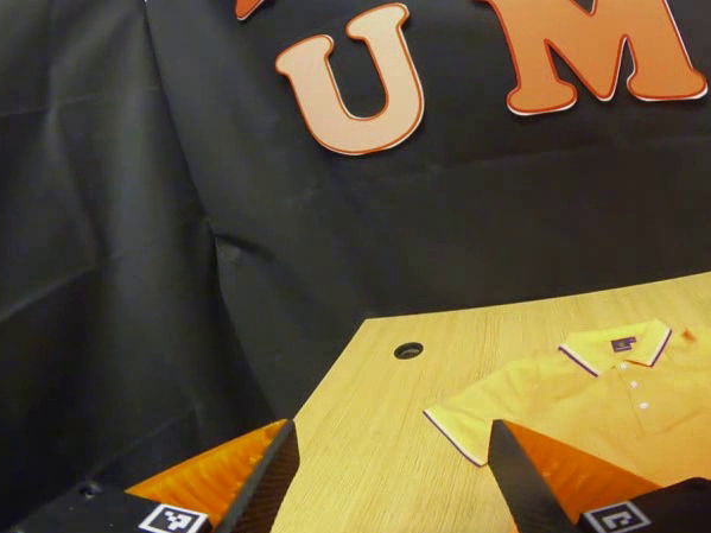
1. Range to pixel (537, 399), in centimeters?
Its depth is about 45 cm.
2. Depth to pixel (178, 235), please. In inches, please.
30 in or so.
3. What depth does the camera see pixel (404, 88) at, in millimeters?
Looks like 615 mm.
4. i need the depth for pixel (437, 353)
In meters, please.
Pixel (437, 353) sits about 0.67 m away.
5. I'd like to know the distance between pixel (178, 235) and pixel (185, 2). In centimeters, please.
Best guess: 67 cm.
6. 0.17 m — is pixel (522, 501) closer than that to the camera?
Yep.
